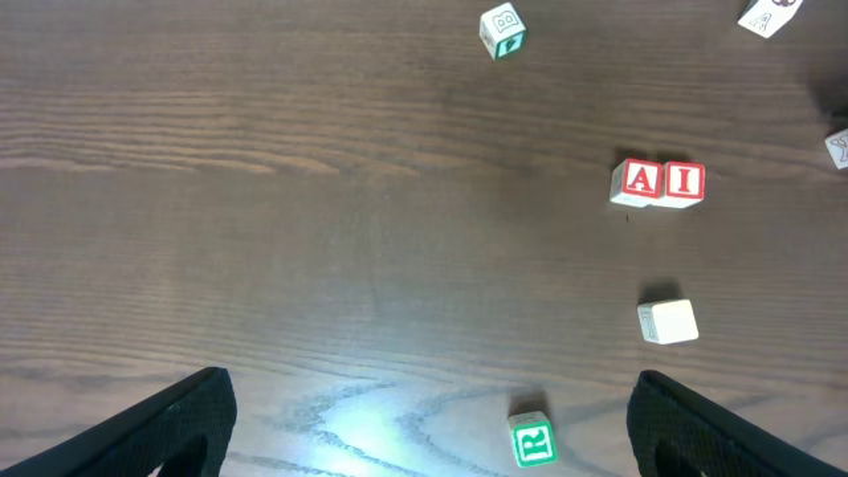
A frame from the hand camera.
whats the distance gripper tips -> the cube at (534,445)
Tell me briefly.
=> 264 millimeters from the fingertips.
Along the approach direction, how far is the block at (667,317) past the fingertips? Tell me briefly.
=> About 198 millimeters.
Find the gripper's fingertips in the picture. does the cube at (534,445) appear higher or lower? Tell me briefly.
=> The cube at (534,445) is lower in the picture.
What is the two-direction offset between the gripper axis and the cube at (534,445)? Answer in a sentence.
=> In the gripper frame, pointing the fingers straight at the cube at (534,445) calls for a shift of 80 millimeters to the right and 205 millimeters down.
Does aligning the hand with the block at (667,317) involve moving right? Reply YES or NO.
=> YES.
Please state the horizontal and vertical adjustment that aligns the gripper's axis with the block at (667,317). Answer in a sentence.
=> The gripper should go 184 millimeters to the right and 126 millimeters down.
